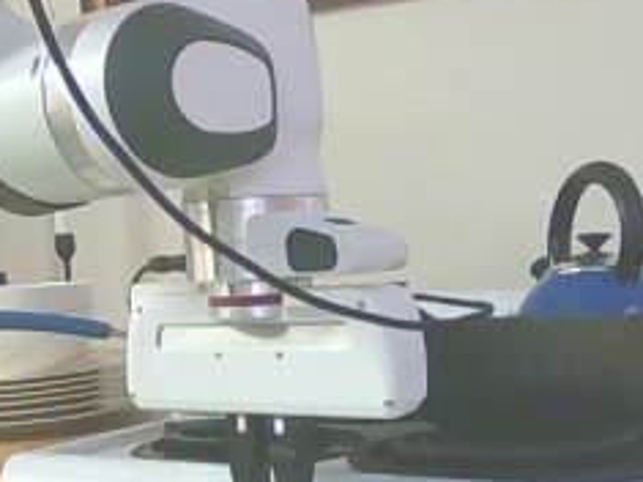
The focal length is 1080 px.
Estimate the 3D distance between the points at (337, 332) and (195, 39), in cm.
17.3
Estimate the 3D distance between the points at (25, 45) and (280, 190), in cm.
15.2
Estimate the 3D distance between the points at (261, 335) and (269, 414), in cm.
4.8
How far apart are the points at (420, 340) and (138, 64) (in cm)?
21.2
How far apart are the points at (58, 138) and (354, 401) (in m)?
0.207
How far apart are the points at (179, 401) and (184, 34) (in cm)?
23.3
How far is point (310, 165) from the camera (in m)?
0.618
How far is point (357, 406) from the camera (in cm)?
59.8
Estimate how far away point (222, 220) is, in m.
0.602
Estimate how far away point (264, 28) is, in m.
0.588
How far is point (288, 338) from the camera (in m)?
0.620
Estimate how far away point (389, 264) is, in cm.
60.0
